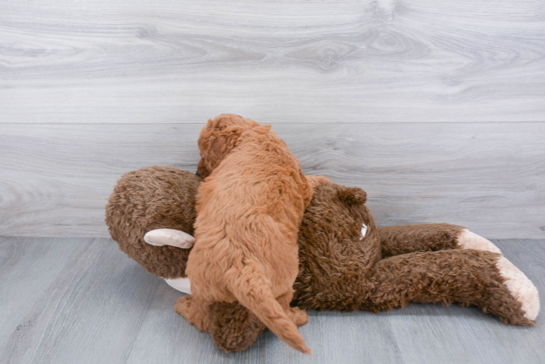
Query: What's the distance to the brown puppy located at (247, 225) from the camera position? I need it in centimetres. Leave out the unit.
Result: 67.8
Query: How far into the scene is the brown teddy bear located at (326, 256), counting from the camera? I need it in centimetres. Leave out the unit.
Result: 79.7
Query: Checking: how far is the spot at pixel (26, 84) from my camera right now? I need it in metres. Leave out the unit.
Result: 0.949
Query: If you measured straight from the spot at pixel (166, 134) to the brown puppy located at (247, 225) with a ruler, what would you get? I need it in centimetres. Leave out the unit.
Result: 35.8
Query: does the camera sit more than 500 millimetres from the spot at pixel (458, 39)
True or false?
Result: True
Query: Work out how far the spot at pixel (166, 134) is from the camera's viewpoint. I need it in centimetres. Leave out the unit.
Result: 95.5
